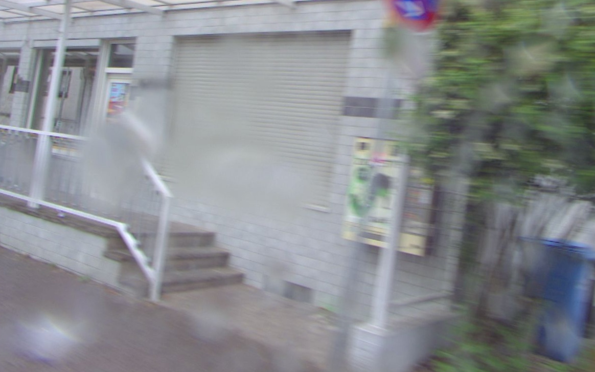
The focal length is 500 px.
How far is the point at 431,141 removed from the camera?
3.20m

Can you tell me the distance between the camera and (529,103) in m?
2.70

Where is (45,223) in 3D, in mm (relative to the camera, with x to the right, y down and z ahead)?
(-2881, 413, 6313)

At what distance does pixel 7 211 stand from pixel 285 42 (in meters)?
4.03

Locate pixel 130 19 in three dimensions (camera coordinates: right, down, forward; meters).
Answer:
(-2.54, -2.50, 8.20)

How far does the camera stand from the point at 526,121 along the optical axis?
264cm

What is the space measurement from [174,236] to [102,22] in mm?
4357

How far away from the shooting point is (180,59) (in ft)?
24.8

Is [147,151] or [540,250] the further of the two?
[147,151]

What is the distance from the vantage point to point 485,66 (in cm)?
266

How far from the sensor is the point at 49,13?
30.5 feet

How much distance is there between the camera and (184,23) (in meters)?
7.42

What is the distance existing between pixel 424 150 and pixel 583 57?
107cm

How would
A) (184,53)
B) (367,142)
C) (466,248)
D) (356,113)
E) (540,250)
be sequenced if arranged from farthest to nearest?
(184,53), (356,113), (367,142), (466,248), (540,250)

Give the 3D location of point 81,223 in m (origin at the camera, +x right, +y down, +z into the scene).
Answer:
(-2.36, 0.40, 6.00)

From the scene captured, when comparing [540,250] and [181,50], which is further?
[181,50]

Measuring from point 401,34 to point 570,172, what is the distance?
1235 mm

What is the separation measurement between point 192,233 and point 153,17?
3.36m

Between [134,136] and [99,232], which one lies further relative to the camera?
[134,136]

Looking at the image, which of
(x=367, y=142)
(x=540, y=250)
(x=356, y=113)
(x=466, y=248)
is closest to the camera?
(x=540, y=250)

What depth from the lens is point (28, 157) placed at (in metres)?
6.93

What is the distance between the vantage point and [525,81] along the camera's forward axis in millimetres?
2653

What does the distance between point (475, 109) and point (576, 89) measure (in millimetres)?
565
